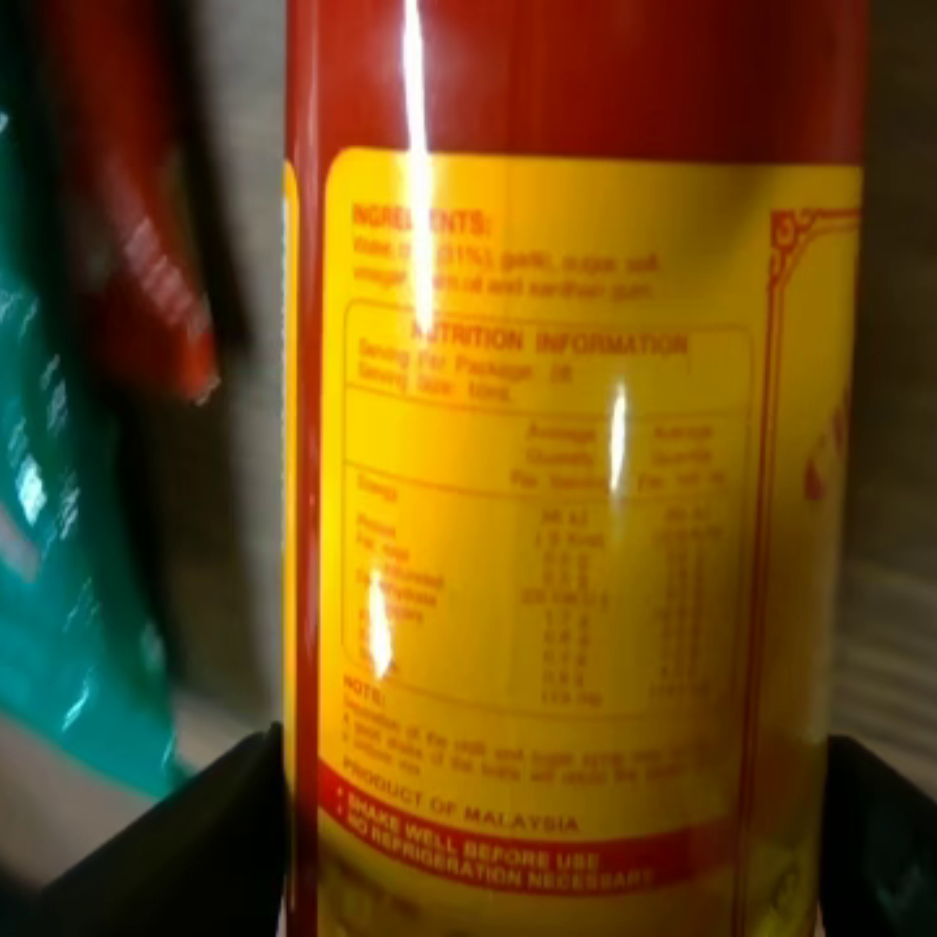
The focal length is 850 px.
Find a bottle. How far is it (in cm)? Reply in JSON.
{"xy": [576, 178], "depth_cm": 6.1}
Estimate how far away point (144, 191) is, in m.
0.113
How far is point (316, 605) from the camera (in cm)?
7.5
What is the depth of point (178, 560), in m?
0.162
